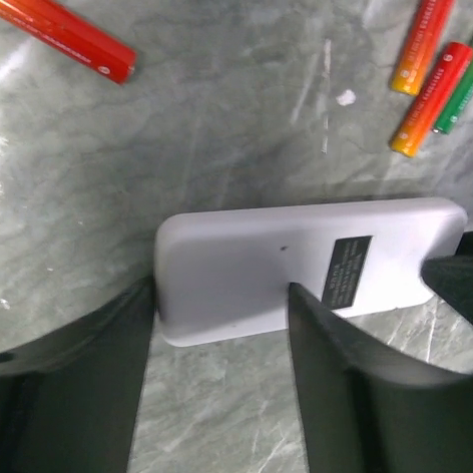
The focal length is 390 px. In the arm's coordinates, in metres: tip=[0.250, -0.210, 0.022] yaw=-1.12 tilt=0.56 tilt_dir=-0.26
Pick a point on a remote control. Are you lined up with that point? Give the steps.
Remote control: at (249, 261)
Spot straight below the gripper: (222, 289)
Offset right in the image ≈ 0.007 m
Offset up in the image ≈ 0.015 m
Image right, in the arm's axes = (cos(yaw), sin(yaw)) = (cos(-1.12), sin(-1.12)) = (0.436, -0.900)
Image up, in the arm's axes = (-sin(yaw), cos(yaw)) = (0.900, 0.436)
Move = offset right × image right + offset up × image up = 0.007 × (0.436, -0.900) + 0.015 × (0.900, 0.436) = (0.017, 0.000) m
New position = tip + move = (0.250, -0.210) + (0.017, 0.000) = (0.267, -0.210) m
Length of the move = √(0.017² + 0.000²) = 0.017 m
Lined up (within 0.02 m)? 0.017 < 0.02, so yes
